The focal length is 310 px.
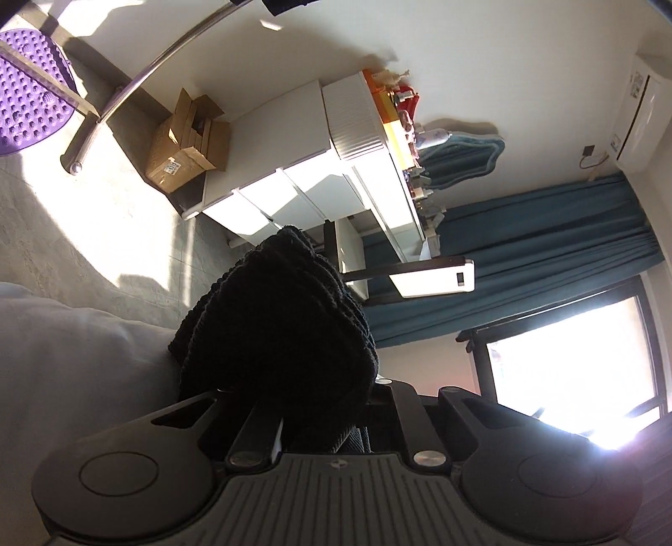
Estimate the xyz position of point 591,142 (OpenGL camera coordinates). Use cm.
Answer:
(159.4, 94.9, -134.5)

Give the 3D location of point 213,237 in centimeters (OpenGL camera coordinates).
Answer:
(-57.8, 24.6, -133.2)

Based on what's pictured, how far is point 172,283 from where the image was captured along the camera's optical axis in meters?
1.05

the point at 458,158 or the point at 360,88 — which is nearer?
the point at 360,88

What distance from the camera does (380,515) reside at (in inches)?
1.75

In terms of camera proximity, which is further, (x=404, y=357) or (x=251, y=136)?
(x=404, y=357)

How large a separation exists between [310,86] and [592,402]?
8.001ft

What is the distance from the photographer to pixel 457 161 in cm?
154.9

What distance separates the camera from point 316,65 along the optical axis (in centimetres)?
100.2

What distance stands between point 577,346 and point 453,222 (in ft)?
4.03

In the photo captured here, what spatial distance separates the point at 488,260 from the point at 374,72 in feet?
4.42

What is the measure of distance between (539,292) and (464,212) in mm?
744

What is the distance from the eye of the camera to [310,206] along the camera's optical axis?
120.3 cm

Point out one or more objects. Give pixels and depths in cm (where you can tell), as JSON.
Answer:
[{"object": "pale bedding", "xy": [75, 356]}, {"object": "purple mat", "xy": [25, 109]}, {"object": "black garment", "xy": [277, 327]}, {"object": "white-topped stand", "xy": [433, 279], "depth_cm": 137.9}, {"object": "cardboard box", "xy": [184, 143], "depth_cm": 95.7}]

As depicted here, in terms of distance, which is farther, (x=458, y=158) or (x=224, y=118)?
(x=458, y=158)

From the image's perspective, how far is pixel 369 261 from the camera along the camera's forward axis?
6.671 ft

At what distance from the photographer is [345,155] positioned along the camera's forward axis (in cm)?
97.2

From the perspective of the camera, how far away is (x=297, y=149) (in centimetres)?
100.5
